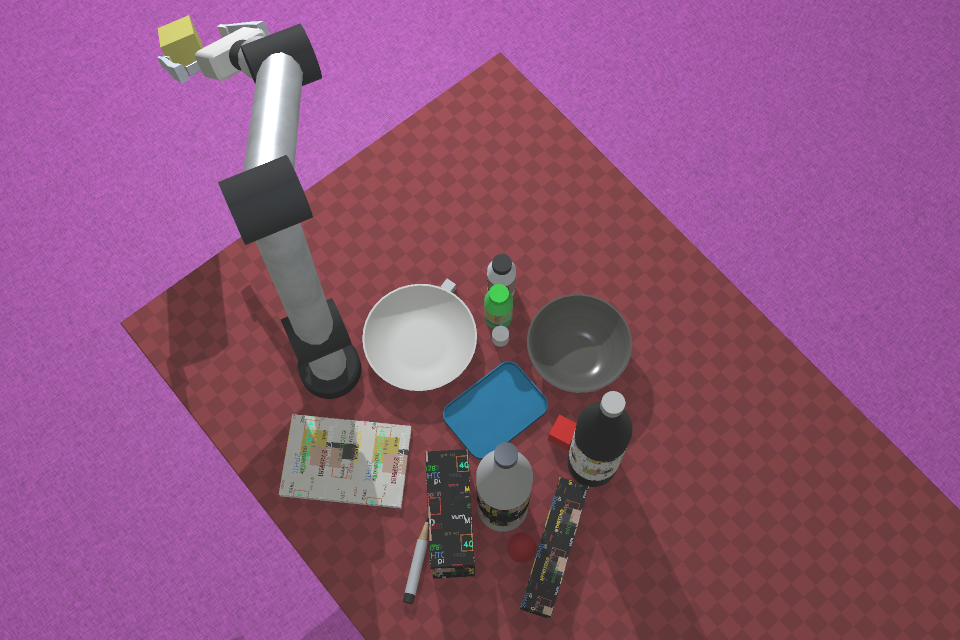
Question: Out of the box at (449,514) and point (918,278), which is closer in?
Answer: the box at (449,514)

Question: Where along the depth axis is the bottle at (600,440), counting from the camera?
Answer: 1.51 m

Question: Is the camera more than 0.9 m away from the ball at (521,547)?
Answer: yes

Question: I need to know which of point (248,509) and the tray at (495,409) is farther from the camera.
Answer: point (248,509)

Question: Is it point (767,493) or point (436,90) that's closer to the camera?
Answer: point (767,493)

Question: Estimate the camera's range to point (763,499).
Answer: 1.70 m

Question: From this vantage point, how far off is point (557,586)?
Answer: 1.62 m

